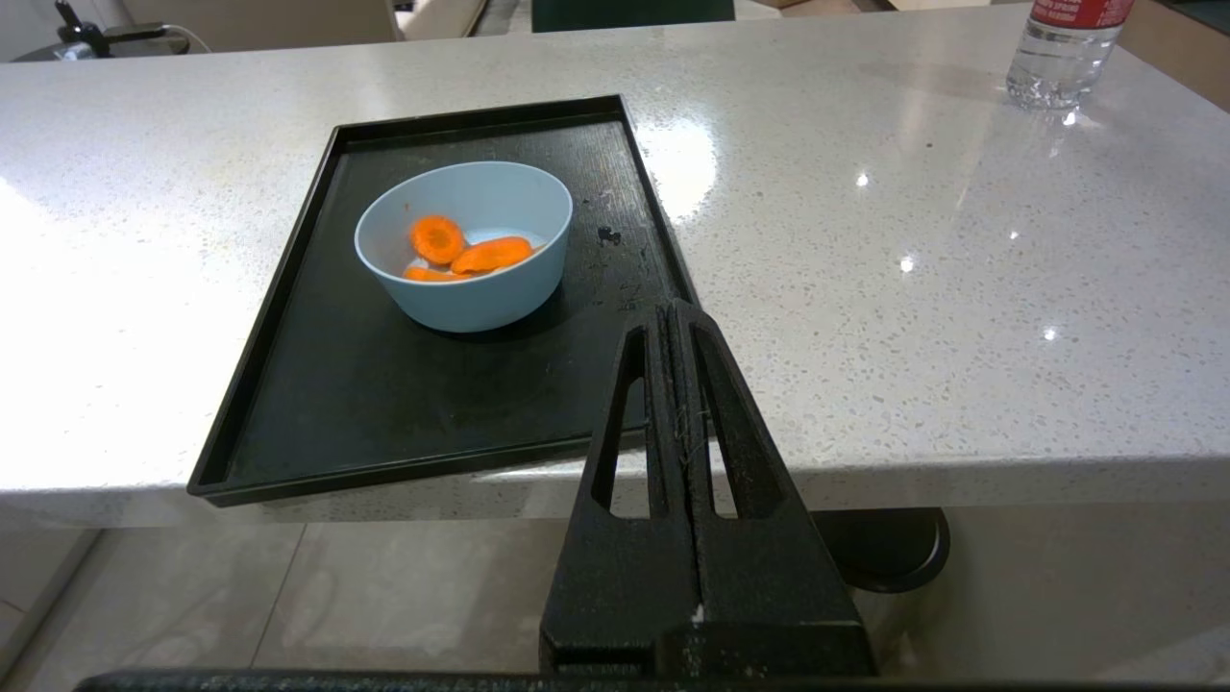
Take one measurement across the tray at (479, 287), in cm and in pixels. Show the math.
Physical size: about 23.5 cm
Edge pixels: (257, 319), (680, 260)
Size in pixels = sqrt((680 - 257)^2 + (319 - 260)^2) = 427 px
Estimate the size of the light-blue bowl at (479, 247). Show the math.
Physical size: about 10.9 cm
Edge pixels: (355, 247), (566, 247)
Size in pixels = 566 - 355 = 211 px
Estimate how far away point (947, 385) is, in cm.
30.4
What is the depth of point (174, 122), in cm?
52.9
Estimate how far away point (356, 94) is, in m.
0.557
